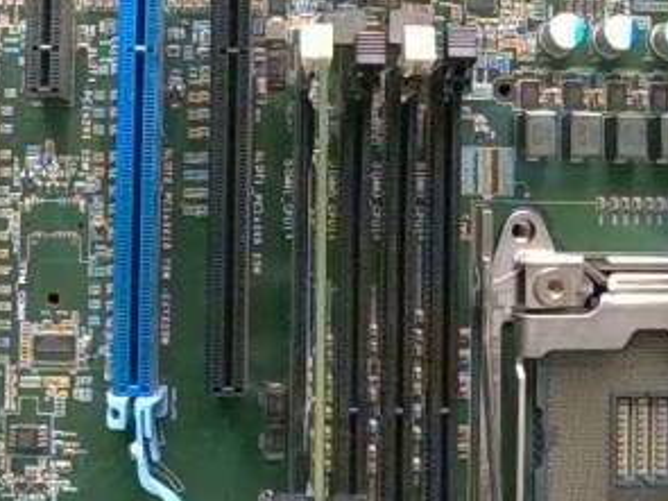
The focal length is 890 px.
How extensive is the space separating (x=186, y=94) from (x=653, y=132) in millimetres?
107

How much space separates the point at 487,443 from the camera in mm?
208

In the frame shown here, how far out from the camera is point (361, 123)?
0.661 feet

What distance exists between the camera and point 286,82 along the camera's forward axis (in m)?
0.20

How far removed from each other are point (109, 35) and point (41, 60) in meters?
0.02

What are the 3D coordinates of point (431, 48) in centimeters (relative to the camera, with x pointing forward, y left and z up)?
(18.6, -2.0, 4.2)

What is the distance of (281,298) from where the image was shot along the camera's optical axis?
204 mm

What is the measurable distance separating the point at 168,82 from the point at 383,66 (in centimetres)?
5.1

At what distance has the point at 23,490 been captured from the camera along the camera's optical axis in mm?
201

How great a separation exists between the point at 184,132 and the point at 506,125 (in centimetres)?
7.4

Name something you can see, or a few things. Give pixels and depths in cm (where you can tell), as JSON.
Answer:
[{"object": "ram", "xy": [318, 293]}, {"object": "blue slot strip", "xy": [136, 182], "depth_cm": 19.4}, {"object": "empty processor socket", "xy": [651, 429], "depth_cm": 21.1}]

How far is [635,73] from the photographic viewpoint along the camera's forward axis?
0.21 m

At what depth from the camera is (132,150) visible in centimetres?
19.3

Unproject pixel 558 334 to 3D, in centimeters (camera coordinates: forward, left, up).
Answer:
(20.3, -4.9, -1.8)

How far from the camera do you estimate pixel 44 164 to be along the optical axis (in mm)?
199
